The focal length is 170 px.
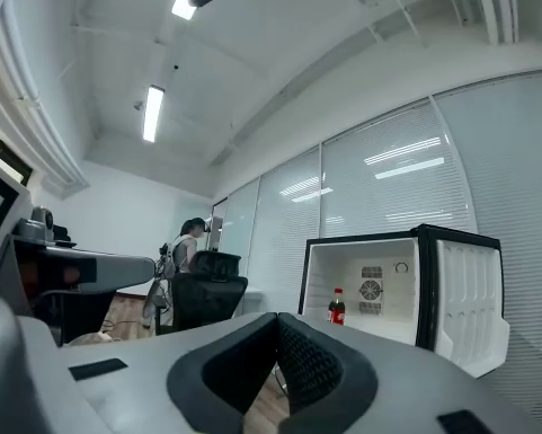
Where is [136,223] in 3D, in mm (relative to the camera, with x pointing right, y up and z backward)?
(-2809, -104, -3068)

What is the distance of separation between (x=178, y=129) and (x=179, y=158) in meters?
0.97

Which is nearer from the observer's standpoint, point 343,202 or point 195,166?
point 343,202

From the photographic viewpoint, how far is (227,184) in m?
3.65

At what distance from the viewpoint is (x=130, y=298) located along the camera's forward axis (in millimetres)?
2761

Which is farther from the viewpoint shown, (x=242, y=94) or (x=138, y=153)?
(x=138, y=153)

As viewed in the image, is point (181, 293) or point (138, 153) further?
point (138, 153)

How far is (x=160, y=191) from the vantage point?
3479 mm

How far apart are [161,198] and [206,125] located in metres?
1.87

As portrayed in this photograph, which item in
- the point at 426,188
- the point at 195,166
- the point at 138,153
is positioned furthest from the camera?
the point at 195,166

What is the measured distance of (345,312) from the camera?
0.63 meters

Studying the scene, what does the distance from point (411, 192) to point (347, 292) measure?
0.80m

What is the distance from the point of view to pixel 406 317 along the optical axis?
0.45 m

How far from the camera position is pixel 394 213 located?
975 mm

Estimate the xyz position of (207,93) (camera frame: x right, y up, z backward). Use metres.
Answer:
(-0.988, 1.944, -2.292)

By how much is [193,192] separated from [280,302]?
11.345 feet

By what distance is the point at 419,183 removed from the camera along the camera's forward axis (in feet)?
2.87

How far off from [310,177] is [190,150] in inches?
127.18

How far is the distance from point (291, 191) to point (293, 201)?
0.467ft

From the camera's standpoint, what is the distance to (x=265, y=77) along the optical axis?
6.662 feet

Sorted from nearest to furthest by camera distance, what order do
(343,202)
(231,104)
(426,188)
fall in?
(426,188)
(343,202)
(231,104)

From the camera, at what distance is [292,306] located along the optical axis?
1458 millimetres

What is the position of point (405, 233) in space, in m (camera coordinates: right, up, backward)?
(0.390, -0.044, -0.416)
